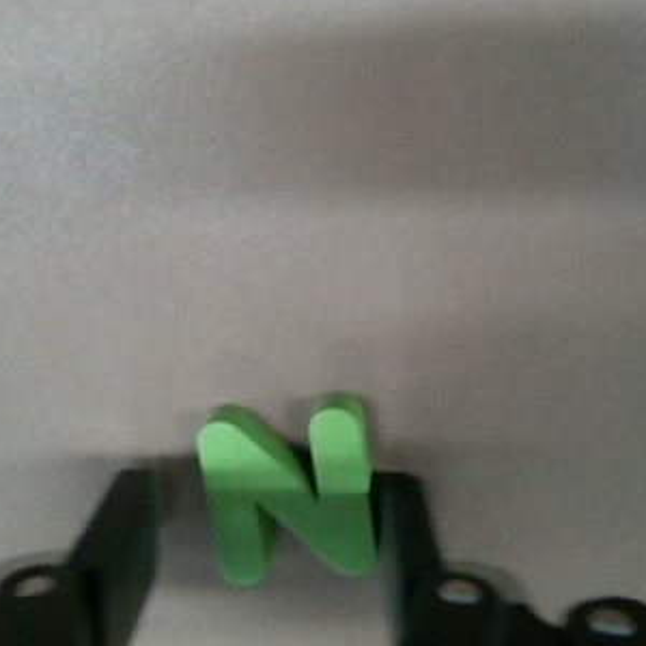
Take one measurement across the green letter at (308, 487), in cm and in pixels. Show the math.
Actual size ≈ 3.0 cm
Endpoints: (207, 498), (370, 481)
Apparent size = √((370 - 207)² + (498 - 481)²) = 164 px
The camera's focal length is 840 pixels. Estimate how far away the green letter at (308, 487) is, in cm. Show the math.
Distance from the camera = focal length × actual size / apparent size = 840 × 3.0 / 164 = 15.4 cm
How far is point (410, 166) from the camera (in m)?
0.145
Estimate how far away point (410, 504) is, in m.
0.145
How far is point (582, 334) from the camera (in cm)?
14.7
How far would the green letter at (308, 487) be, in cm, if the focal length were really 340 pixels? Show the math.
Distance from the camera = focal length × actual size / apparent size = 340 × 3.0 / 164 = 6.2 cm
